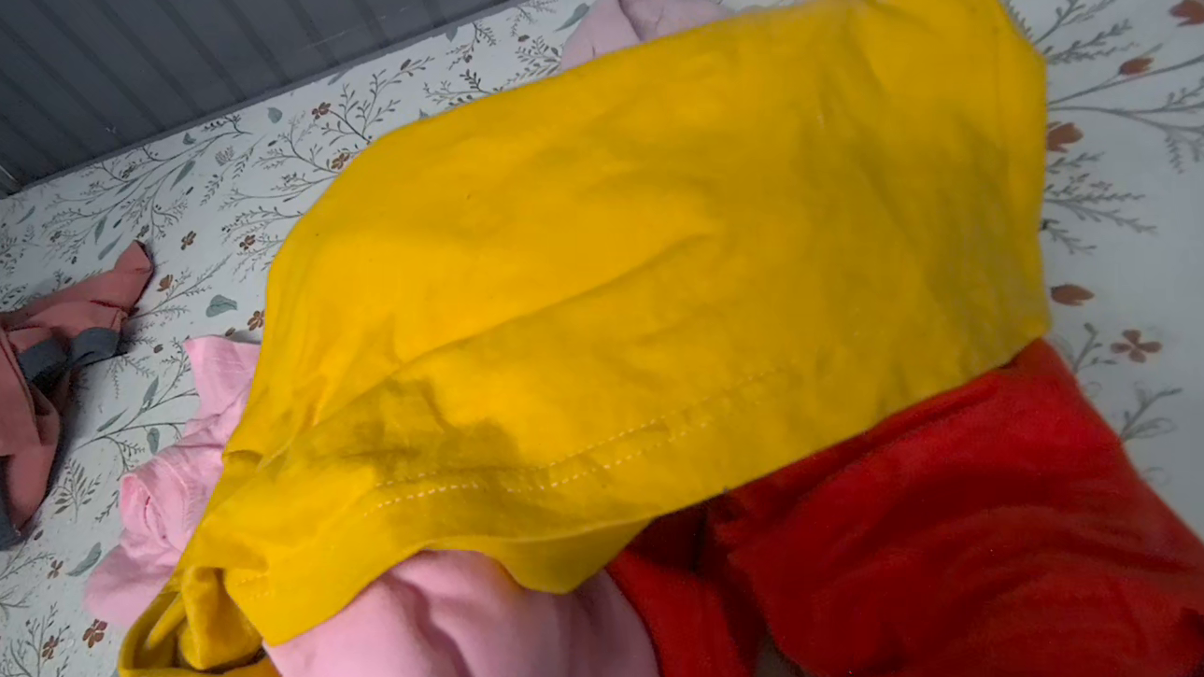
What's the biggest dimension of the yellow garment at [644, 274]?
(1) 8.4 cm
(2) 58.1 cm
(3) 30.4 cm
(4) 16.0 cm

(3) 30.4 cm

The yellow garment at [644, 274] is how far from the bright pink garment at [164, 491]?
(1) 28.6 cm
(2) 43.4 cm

(1) 28.6 cm

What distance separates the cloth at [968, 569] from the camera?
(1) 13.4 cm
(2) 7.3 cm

(1) 13.4 cm

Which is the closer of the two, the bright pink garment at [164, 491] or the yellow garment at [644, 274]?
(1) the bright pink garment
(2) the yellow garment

(2) the yellow garment

